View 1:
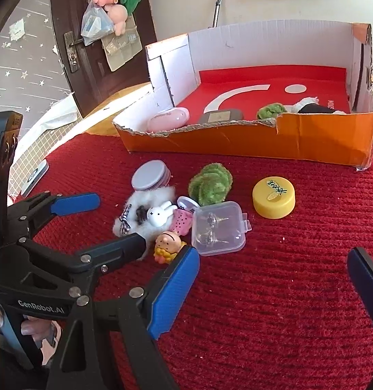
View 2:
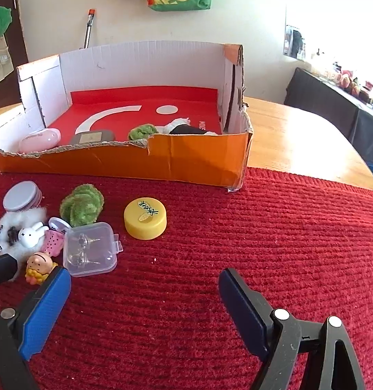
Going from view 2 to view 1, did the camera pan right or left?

left

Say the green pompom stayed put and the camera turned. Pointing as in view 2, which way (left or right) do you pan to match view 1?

left

